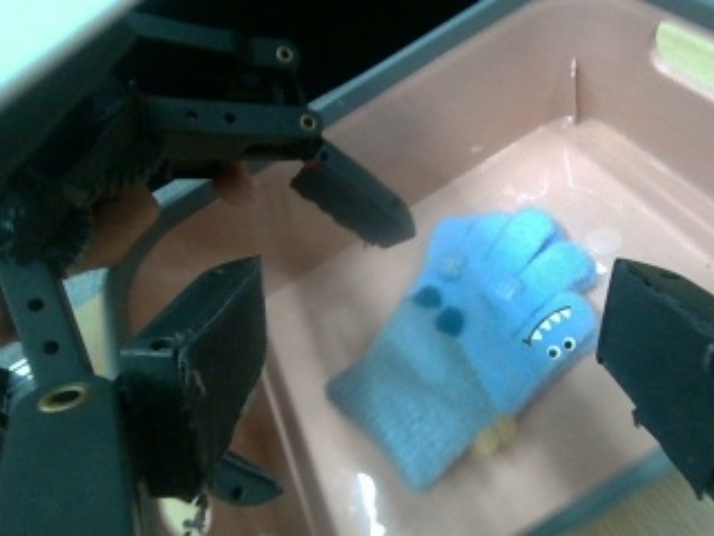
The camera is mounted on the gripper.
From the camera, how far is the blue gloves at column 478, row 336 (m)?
0.205 m
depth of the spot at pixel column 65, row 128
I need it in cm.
11.9 cm
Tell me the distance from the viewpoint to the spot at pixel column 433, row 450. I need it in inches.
7.1 in
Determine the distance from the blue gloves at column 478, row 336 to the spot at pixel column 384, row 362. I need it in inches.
1.6 in
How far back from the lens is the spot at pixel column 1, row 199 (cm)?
11.0 cm
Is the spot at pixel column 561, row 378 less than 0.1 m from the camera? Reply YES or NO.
NO
